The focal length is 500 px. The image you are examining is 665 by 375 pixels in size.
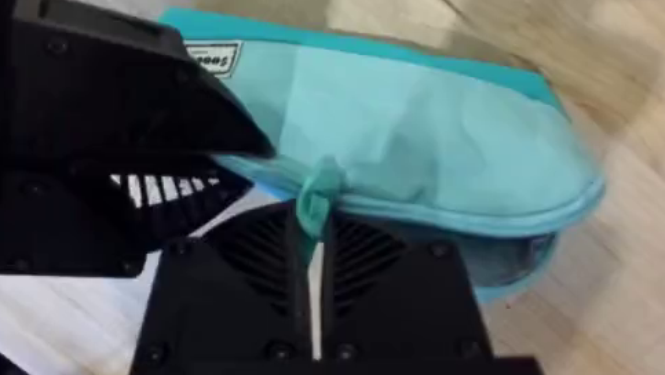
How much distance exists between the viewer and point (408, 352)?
0.134m

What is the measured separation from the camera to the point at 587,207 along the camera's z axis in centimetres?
20.4

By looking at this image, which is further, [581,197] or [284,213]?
[581,197]

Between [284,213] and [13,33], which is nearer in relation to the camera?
[13,33]

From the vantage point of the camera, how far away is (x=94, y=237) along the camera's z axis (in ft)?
0.553

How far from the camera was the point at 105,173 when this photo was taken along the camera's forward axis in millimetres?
170

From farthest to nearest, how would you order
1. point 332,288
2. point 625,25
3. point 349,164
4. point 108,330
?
point 108,330 → point 625,25 → point 349,164 → point 332,288

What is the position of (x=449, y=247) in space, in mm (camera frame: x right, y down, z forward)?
(38, 20, 168)

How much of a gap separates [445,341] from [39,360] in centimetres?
42.0

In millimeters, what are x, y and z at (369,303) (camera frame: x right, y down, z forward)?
(11, 34, 148)

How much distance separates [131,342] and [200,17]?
0.878 ft

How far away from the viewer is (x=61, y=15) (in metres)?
0.139

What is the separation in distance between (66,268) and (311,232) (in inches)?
3.38

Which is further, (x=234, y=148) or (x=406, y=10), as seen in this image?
(x=406, y=10)

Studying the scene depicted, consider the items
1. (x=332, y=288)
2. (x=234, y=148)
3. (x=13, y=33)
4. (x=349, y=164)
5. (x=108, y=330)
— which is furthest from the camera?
(x=108, y=330)

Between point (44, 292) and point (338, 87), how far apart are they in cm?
31.6

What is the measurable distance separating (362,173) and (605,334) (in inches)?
7.82

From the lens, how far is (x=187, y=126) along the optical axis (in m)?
0.171

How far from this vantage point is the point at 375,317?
14.4 cm

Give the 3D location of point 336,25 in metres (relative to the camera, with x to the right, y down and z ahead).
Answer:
(0.002, -0.086, 0.264)

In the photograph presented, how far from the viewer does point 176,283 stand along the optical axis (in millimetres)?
152

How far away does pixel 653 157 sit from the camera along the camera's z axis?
0.261m

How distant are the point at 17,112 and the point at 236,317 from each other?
8.4 cm
